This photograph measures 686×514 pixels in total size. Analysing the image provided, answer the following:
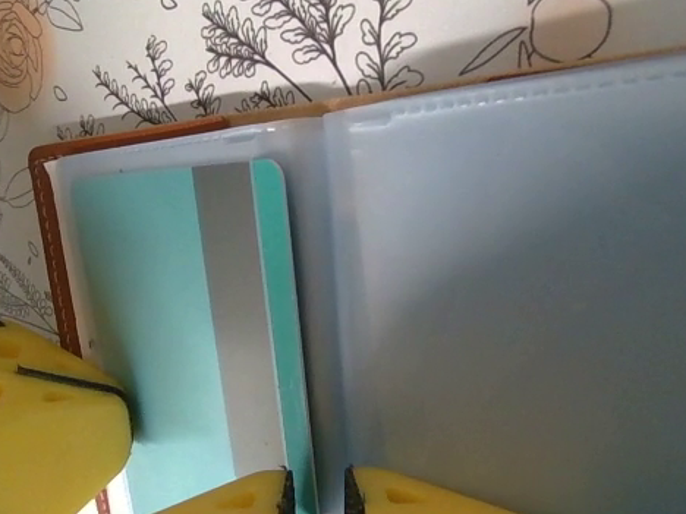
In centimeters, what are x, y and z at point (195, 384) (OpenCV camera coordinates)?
(-2.7, 2.4, 10.4)

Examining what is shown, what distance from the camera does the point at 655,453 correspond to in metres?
0.07

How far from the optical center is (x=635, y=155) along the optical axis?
0.205 ft

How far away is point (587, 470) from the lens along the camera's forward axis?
7.1cm

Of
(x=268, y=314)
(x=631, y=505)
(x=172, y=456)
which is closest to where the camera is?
(x=631, y=505)

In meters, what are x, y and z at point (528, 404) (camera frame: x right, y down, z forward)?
(0.024, 0.019, 0.073)

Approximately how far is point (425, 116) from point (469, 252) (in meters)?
0.02

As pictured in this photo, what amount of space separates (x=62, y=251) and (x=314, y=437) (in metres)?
0.07

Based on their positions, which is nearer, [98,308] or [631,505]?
[631,505]

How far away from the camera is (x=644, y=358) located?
0.215 feet

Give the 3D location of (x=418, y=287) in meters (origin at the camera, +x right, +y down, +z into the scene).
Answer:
(0.010, 0.004, 0.078)

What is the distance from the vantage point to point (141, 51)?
0.11 metres

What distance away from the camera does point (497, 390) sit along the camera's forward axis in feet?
0.25

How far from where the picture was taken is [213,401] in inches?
4.03

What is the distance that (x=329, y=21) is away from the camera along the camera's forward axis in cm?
8.8

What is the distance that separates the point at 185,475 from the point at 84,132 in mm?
75

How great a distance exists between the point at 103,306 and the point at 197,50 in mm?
55

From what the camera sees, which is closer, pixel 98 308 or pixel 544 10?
pixel 544 10

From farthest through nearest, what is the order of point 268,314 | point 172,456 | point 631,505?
point 172,456, point 268,314, point 631,505

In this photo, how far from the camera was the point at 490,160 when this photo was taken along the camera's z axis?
0.07 m

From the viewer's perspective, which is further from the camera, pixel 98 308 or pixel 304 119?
pixel 98 308

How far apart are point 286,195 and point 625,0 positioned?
1.95 inches
